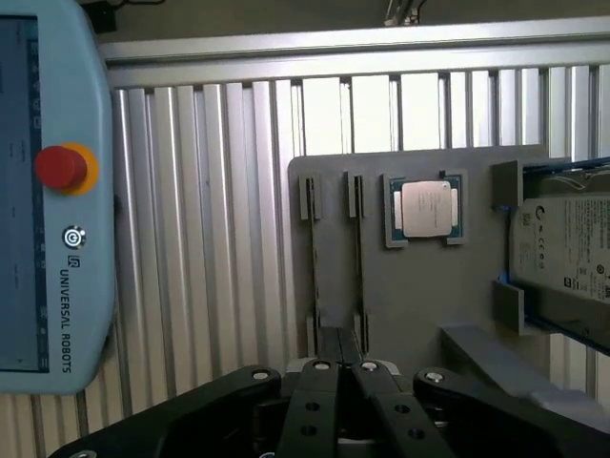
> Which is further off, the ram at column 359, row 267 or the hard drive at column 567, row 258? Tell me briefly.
Farther: the ram
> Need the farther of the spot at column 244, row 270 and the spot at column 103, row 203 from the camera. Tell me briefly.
The more distant is the spot at column 244, row 270.
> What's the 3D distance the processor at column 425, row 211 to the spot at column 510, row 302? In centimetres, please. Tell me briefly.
9.2 centimetres or so.
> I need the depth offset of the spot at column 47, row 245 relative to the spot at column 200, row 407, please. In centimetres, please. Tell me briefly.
The spot at column 47, row 245 sits 18.7 centimetres further back.
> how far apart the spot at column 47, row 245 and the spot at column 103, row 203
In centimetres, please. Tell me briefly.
They're about 5.3 centimetres apart.
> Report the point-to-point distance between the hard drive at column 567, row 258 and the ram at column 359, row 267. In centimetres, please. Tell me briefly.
Somewhere around 13.9 centimetres.
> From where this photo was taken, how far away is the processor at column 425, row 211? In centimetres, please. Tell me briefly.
It's 28.7 centimetres away.
